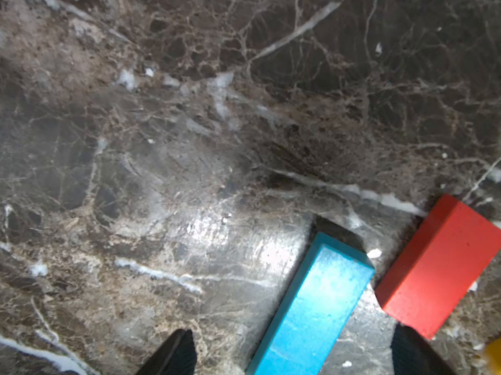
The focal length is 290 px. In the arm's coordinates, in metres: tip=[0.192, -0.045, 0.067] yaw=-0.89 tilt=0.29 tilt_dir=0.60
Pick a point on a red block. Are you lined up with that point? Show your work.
Red block: pixel (454, 245)
Where the gripper would land: (286, 256)
Gap right in the picture ≈ 0.077 m
Gap up in the picture ≈ 0.012 m
Picture right, in the arm's axes = (cos(yaw), sin(yaw)) = (cos(-0.89), sin(-0.89)) = (0.629, -0.777)
Picture up, in the arm's axes = (-sin(yaw), cos(yaw)) = (0.777, 0.629)
Move = gap right × picture right + gap up × picture up = 0.077 × (0.629, -0.777) + 0.012 × (0.777, 0.629) = (0.058, -0.052) m
Target = tip + move = (0.192, -0.045) + (0.058, -0.052) = (0.250, -0.097) m
Distance to move = √(0.058² + (-0.052)²) = 0.078 m
Lined up (within 0.02 m)? 0.078 ≥ 0.02, so no
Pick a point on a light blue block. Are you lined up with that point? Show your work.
Light blue block: pixel (335, 273)
Where the gripper would land: (286, 256)
Gap right in the picture ≈ 0.023 m
Gap up in the picture ≈ 0.000 m
Picture right, in the arm's axes = (cos(yaw), sin(yaw)) = (cos(-0.89), sin(-0.89)) = (0.629, -0.777)
Picture up, in the arm's axes = (-sin(yaw), cos(yaw)) = (0.777, 0.629)
Move = gap right × picture right + gap up × picture up = 0.023 × (0.629, -0.777) + 0.000 × (0.777, 0.629) = (0.014, -0.018) m
Target = tip + move = (0.192, -0.045) + (0.014, -0.018) = (0.206, -0.063) m
Distance to move = √(0.014² + (-0.018)²) = 0.023 m
Lined up (within 0.02 m)? 0.023 ≥ 0.02, so no
